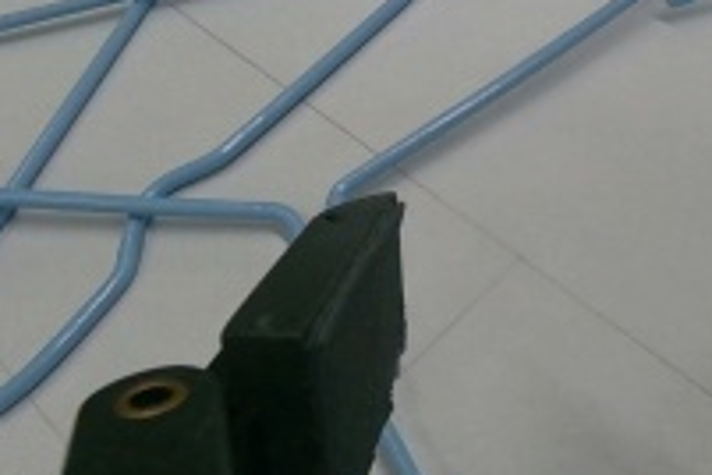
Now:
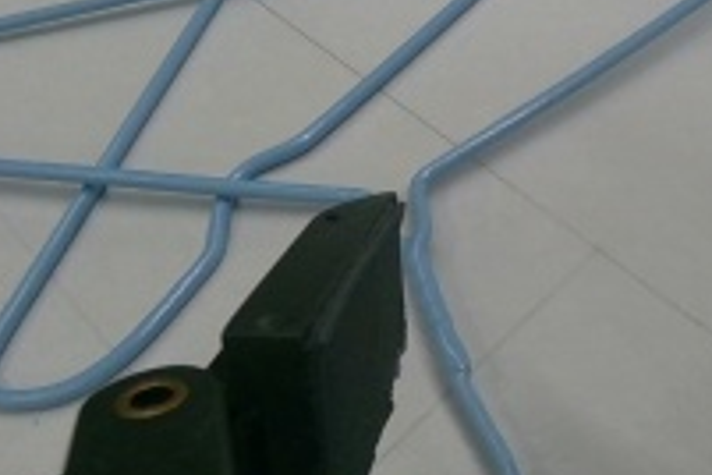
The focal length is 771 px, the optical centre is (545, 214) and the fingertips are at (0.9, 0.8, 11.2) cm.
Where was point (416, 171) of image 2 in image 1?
[334, 183]
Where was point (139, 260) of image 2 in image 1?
[47, 283]
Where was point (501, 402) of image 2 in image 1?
[414, 419]
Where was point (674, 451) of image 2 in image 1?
[595, 467]
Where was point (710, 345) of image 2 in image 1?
[636, 355]
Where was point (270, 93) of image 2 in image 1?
[191, 107]
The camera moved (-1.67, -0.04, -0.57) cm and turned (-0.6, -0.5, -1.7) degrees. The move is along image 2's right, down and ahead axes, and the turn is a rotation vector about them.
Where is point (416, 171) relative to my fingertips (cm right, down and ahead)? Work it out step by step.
Same point in image 1: (334, 183)
Lens distortion: small
With the camera's turn undone = (334, 183) rotated by (0.6, 0.5, 1.7) degrees = (342, 169)
Parallax in x = 342 - 416 = -74 px
Pixels from centre = 342 - 545 = -203 px
Depth = (focal length * move right - pixels from centre * move ahead) / parallax = (771 * (-1.67) - (-203) * (-0.57)) / (-74) = (-1287.57 - 115.71) / (-74) = -1403.28 / (-74) = 19.0 cm
Right of the camera = (x - centre x) * depth / focal length = (416 - 545) * 19.0 / 771 = -3.2 cm
Down from the camera = (y - centre y) * depth / focal length = (171 - 214) * 19.0 / 771 = -1.1 cm
From the fingertips = (right, down, depth) - fingertips = (-3.2, -1.1, 19.0) - (0.9, 0.8, 11.2) = (-4.1, -1.9, 7.8) cm
Would the fingertips close on that exact spot? no
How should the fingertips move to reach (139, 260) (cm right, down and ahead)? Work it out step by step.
Same point in image 1: (47, 283)
Lens distortion: small
With the camera's turn undone = (47, 283) rotated by (0.6, 0.5, 1.7) degrees = (55, 260)
Parallax in x = 55 - 139 = -84 px
Pixels from centre = 55 - 545 = -490 px
Depth = (focal length * move right - pixels from centre * move ahead) / parallax = (771 * (-1.67) - (-490) * (-0.57)) / (-84) = (-1287.57 - 279.3) / (-84) = -1566.87 / (-84) = 18.7 cm
Right of the camera = (x - centre x) * depth / focal length = (139 - 545) * 18.7 / 771 = -9.8 cm
Down from the camera = (y - centre y) * depth / focal length = (260 - 214) * 18.7 / 771 = 1.1 cm
From the fingertips = (right, down, depth) - fingertips = (-9.8, 1.1, 18.7) - (0.9, 0.8, 11.2) = (-10.7, 0.3, 7.5) cm
Would the fingertips close on that exact spot? no
